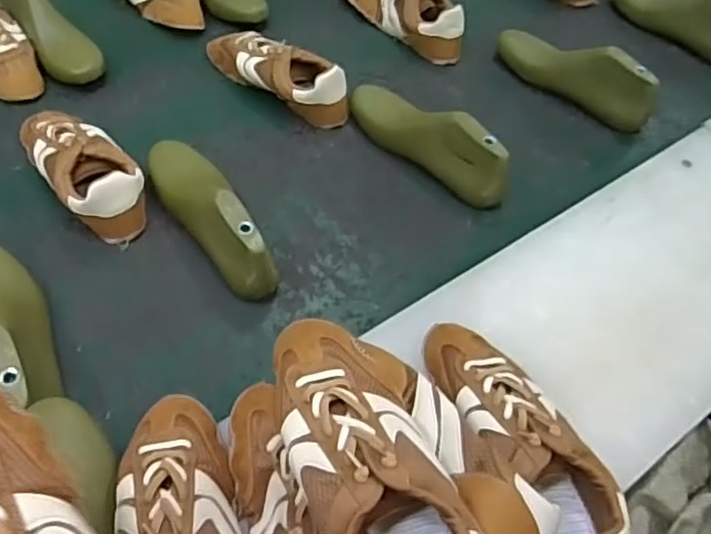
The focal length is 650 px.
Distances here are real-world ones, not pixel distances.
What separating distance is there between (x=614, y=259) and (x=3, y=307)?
0.641 meters

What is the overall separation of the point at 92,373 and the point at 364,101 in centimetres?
49.0

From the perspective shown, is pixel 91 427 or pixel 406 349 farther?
pixel 406 349

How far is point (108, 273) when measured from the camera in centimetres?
69.2

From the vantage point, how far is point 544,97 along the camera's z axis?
986 millimetres

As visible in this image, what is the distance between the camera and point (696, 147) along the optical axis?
0.880 metres

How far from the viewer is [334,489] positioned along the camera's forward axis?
408mm

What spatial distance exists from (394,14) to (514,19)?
0.252m

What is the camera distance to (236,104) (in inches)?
35.24

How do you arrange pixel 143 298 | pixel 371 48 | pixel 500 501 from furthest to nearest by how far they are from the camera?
pixel 371 48
pixel 143 298
pixel 500 501

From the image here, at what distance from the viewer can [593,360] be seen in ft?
2.160

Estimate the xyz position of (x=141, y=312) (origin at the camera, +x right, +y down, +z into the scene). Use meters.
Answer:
(-0.227, 0.049, 0.667)

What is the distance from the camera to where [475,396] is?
54.2cm

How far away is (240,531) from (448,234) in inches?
17.34

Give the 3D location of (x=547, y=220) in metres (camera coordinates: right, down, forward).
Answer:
(0.223, -0.055, 0.784)

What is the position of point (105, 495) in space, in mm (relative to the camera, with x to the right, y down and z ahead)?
(-186, 170, 466)

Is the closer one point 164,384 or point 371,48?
point 164,384

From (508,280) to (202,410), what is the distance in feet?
1.138

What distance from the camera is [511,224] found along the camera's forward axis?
0.790 meters

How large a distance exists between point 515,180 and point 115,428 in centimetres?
56.8

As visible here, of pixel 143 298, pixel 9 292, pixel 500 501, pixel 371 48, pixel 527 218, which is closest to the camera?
pixel 500 501

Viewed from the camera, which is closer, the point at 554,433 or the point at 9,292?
the point at 554,433

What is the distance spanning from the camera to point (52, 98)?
857 mm
